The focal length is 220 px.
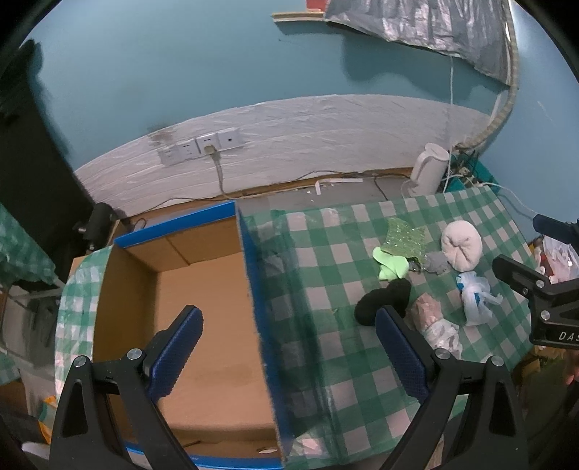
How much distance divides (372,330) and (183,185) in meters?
0.910

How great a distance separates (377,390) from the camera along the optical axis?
0.219 metres

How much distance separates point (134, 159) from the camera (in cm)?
71.6

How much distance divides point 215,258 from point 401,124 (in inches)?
34.98

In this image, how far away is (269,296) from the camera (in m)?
0.313

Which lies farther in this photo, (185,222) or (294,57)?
(294,57)

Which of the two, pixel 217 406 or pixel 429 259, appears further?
pixel 429 259

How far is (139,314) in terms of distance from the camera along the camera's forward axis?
29.2 centimetres

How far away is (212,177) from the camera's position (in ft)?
2.900

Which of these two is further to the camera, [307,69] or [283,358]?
[307,69]

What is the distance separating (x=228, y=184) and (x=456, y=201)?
845 mm

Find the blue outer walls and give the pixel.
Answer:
(258, 307)

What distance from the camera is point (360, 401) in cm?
21.0

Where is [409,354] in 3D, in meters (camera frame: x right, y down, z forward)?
(0.047, 0.046, 0.068)

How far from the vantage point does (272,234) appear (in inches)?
14.65

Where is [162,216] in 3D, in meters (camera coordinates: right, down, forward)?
(-0.618, -0.096, 0.958)

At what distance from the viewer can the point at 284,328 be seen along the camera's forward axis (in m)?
0.282

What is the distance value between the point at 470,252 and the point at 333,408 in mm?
317
